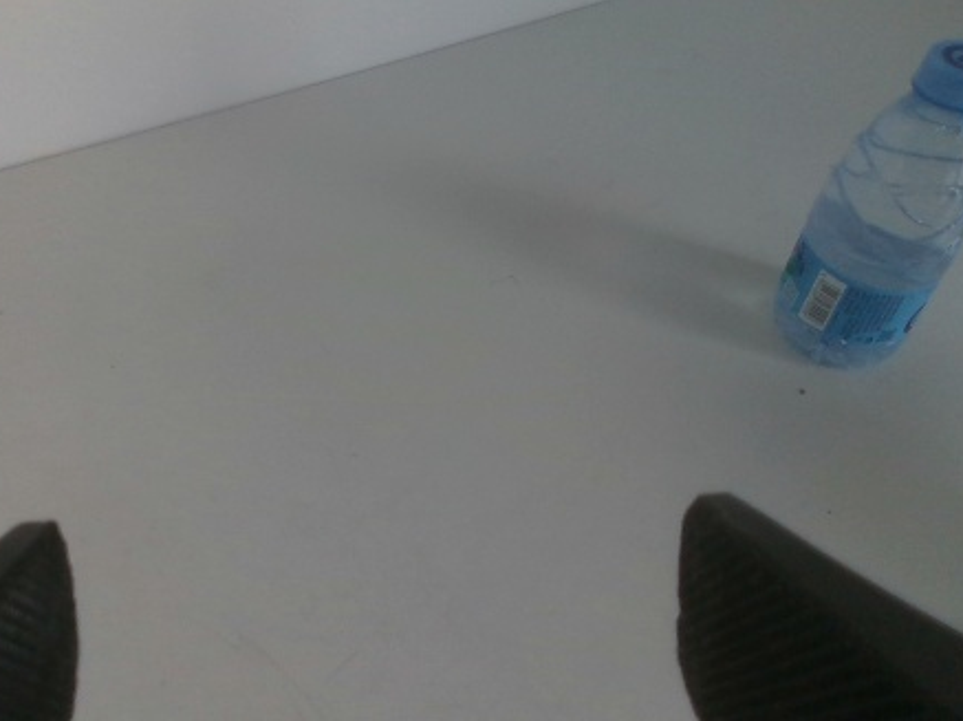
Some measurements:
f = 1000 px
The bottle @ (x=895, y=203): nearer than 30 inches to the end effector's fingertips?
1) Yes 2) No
1
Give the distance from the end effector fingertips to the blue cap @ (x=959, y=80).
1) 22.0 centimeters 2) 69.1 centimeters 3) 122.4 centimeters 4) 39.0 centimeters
4
